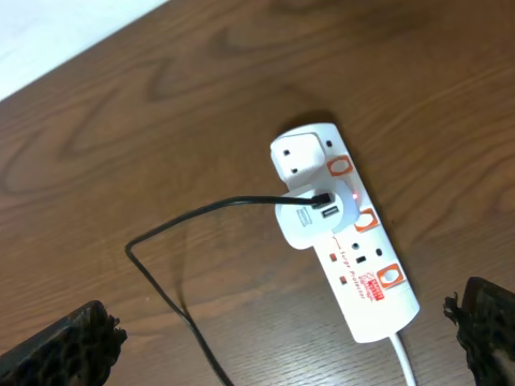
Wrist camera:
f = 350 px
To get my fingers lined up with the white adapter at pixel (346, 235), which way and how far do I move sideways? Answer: 6.6 centimeters to the right
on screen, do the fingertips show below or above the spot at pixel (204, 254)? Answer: below
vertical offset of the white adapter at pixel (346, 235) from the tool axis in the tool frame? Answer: 9.7 centimeters down
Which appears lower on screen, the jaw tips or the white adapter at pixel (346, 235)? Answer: the jaw tips
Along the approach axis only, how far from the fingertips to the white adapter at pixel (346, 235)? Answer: ~20.1 centimeters
